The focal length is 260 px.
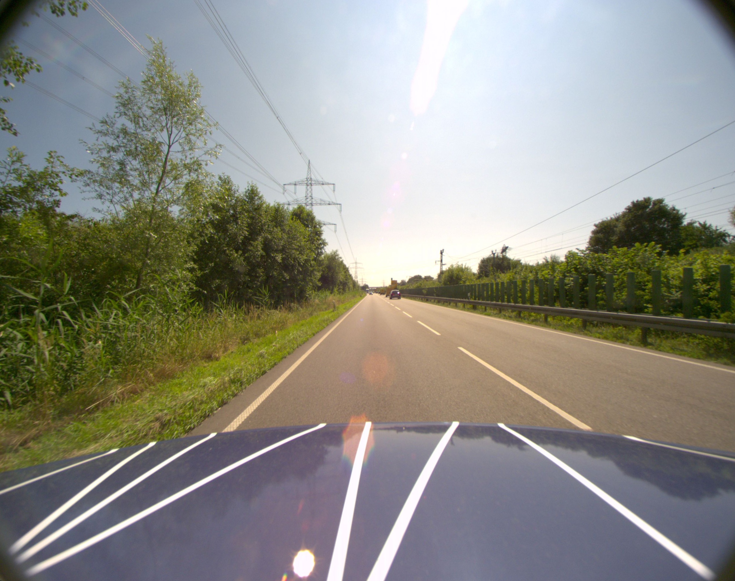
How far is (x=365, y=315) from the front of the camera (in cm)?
1728

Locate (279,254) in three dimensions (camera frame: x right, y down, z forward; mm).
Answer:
(-6152, -2697, 17691)

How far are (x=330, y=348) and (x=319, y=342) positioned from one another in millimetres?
1043

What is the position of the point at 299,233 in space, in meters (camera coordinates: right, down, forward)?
(-5.28, -4.55, 19.70)

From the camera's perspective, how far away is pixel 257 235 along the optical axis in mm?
14411

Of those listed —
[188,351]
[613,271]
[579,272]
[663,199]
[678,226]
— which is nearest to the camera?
[188,351]

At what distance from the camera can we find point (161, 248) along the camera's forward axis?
7873 mm

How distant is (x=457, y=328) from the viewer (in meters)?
10.5

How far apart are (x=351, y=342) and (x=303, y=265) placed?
1218cm

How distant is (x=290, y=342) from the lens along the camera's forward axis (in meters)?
7.99

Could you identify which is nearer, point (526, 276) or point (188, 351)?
point (188, 351)

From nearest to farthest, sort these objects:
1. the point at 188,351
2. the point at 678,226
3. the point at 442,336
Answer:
1. the point at 188,351
2. the point at 442,336
3. the point at 678,226

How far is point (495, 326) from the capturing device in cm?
1096

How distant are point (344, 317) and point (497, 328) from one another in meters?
8.94

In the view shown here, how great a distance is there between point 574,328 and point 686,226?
1626 inches

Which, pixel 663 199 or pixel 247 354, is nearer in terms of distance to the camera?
pixel 247 354

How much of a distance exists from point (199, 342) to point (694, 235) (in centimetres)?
5175

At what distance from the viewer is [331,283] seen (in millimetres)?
38891

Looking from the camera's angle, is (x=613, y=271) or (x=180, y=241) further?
(x=613, y=271)

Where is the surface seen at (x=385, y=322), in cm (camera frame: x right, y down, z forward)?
(86, 149, 1321)

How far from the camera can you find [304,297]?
75.0 feet

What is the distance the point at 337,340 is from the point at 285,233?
10337 mm

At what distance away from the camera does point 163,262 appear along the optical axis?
8.14 metres
